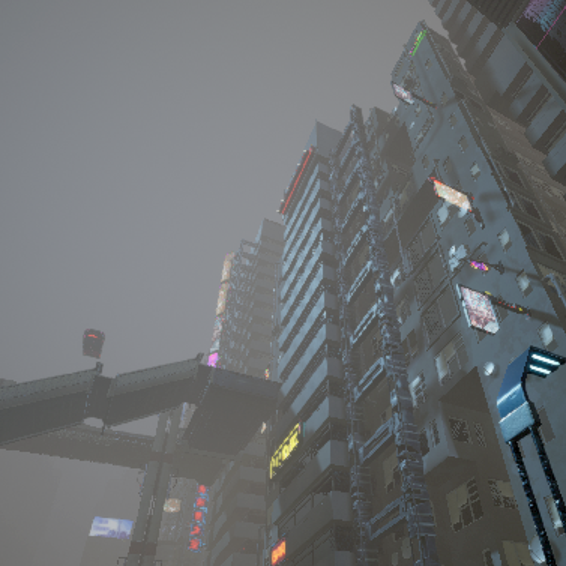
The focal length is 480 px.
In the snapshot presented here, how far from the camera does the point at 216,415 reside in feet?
135

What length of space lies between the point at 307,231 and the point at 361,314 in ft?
40.8

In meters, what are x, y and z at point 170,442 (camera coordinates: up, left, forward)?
(-16.77, 11.45, 50.60)

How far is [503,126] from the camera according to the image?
38010 millimetres

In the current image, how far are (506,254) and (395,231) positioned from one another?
44.2 ft

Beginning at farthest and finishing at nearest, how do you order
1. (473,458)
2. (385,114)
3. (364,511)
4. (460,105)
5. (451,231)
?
(385,114), (460,105), (451,231), (364,511), (473,458)

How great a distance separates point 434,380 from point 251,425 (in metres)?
23.4

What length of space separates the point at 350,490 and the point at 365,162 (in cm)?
2514

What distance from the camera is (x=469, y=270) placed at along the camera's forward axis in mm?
23150

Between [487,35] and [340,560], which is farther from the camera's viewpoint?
[487,35]

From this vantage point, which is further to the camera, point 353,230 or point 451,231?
point 353,230

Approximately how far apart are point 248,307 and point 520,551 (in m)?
59.3

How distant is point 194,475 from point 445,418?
41.1m

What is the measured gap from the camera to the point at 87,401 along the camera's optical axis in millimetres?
36234

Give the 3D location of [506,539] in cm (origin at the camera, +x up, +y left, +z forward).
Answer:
(-1070, -934, 1762)

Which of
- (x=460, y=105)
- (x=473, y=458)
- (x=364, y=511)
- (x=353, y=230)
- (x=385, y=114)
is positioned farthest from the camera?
(x=385, y=114)

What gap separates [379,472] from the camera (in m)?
25.1

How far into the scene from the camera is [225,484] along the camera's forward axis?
55702 mm

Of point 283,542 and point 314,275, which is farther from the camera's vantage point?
point 314,275

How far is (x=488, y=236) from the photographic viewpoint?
22.5m

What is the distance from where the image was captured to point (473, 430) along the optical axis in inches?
847

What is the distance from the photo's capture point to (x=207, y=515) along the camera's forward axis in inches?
2831

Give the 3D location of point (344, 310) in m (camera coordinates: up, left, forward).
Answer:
(-1.89, -4.27, 32.07)
